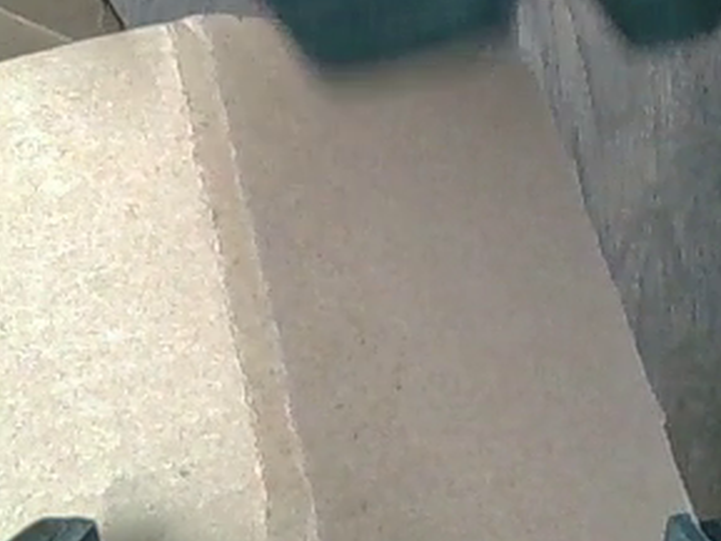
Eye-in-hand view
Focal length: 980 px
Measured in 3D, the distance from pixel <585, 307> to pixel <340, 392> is 0.05 m.
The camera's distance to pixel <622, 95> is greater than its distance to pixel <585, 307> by 0.34 m.
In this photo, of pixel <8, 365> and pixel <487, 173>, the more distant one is pixel <487, 173>.
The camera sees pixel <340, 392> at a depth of 0.11 m.
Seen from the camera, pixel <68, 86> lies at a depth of 0.11 m.
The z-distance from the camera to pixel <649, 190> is 0.46 m.
